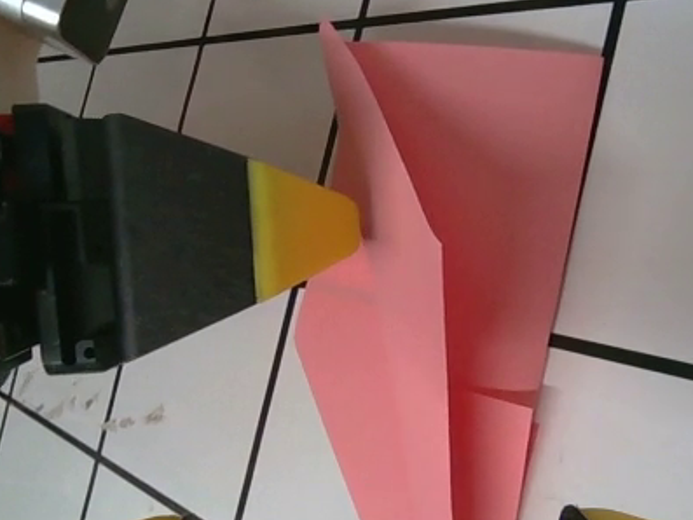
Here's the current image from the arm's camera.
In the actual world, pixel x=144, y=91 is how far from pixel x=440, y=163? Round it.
0.20 meters

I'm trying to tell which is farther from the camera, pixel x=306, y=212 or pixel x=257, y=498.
pixel x=257, y=498

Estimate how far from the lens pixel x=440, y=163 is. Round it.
0.22 meters

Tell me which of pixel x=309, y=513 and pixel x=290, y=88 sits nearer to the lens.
pixel x=309, y=513

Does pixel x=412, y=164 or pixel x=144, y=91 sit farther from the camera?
pixel x=144, y=91

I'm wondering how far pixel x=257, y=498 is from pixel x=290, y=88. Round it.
0.16 meters

